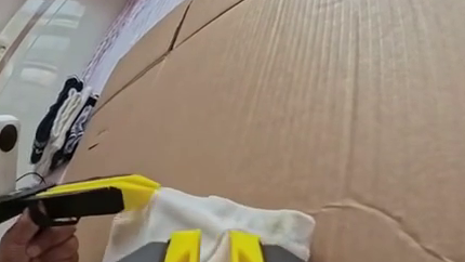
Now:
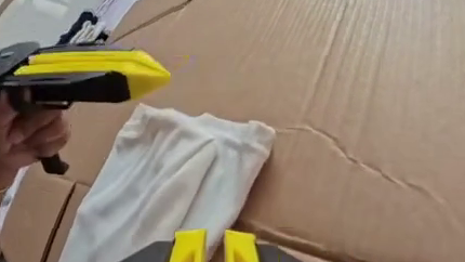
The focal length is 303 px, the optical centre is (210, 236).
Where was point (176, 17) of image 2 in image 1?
[160, 71]
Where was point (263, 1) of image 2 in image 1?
[252, 34]
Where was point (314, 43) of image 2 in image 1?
[331, 76]
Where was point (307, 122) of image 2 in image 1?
[352, 195]
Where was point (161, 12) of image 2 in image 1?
[144, 67]
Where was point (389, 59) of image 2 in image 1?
[443, 82]
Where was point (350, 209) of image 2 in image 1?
out of view
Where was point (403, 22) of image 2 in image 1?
[442, 27]
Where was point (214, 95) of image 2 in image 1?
[217, 163]
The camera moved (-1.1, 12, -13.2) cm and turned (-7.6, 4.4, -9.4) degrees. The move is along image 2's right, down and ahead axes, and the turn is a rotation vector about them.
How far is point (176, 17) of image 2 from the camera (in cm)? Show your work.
Match in image 1: (160, 71)
Lens distortion: too large to triangulate
Depth by eye ≈ 110.6 cm
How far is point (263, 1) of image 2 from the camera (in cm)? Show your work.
Match in image 1: (252, 34)
Lens distortion: too large to triangulate
Depth by eye ≈ 71.9 cm
